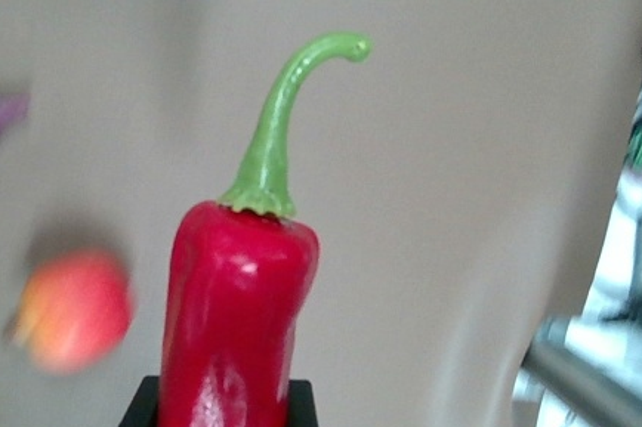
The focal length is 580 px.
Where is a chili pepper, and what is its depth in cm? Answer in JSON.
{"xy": [230, 376], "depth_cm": 12.4}
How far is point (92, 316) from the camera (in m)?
0.39
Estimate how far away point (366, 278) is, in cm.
48.1
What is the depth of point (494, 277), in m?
0.50
